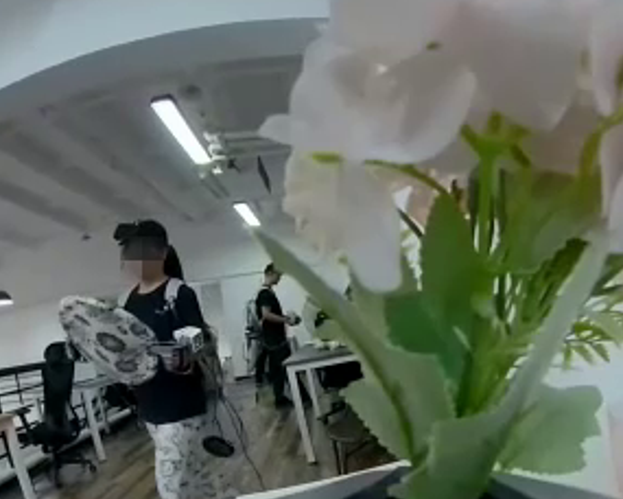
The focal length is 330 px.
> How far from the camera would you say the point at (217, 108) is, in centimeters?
approximately 316.1 cm
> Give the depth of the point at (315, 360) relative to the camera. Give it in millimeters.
approximately 2391 mm
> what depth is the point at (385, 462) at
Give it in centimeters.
approximately 182.6 cm
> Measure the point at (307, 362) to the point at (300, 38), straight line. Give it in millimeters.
approximately 1952 mm
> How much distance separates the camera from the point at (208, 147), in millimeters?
approximately 3509 mm
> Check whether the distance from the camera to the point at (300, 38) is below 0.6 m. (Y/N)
N
